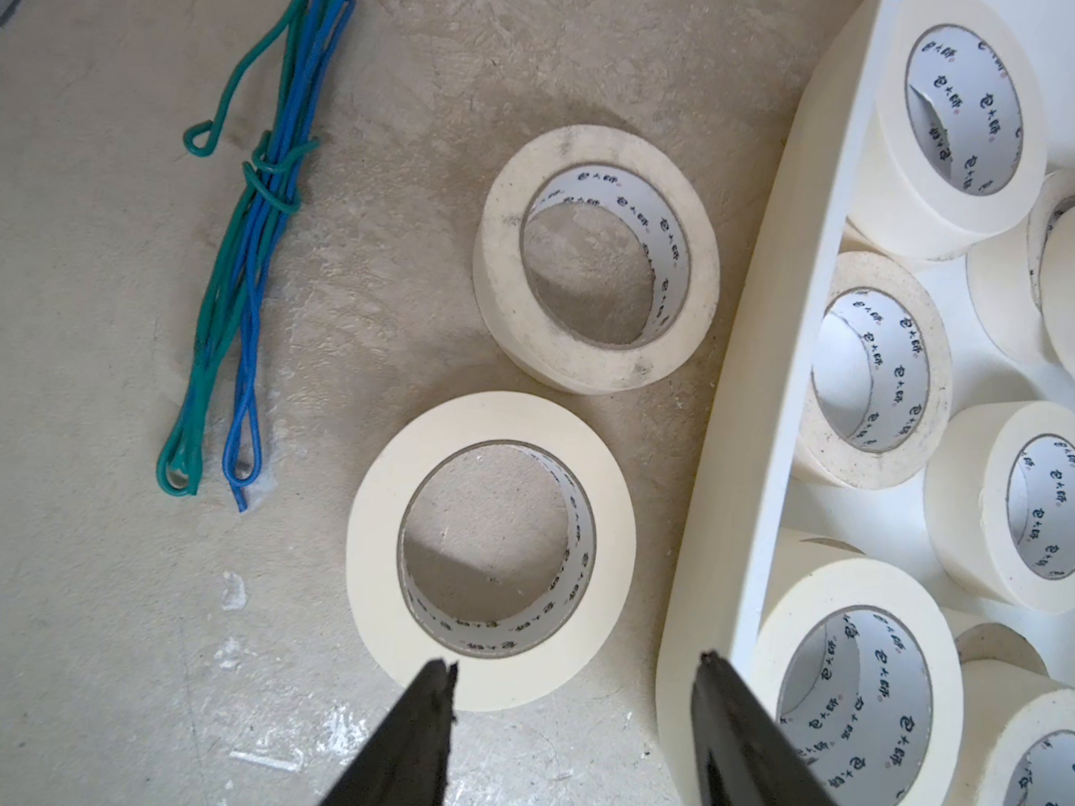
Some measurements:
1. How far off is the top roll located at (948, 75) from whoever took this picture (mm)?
About 274 millimetres.
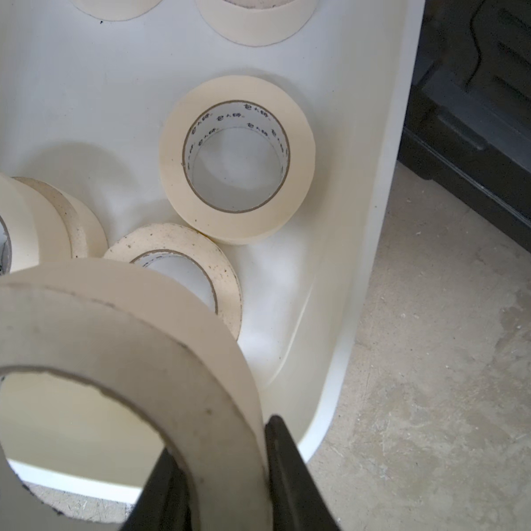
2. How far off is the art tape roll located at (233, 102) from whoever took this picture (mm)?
About 226 millimetres.
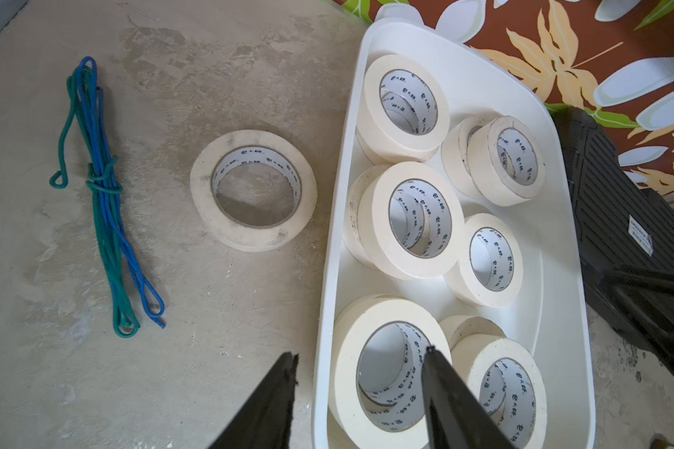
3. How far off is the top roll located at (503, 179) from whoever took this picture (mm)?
About 345 millimetres.
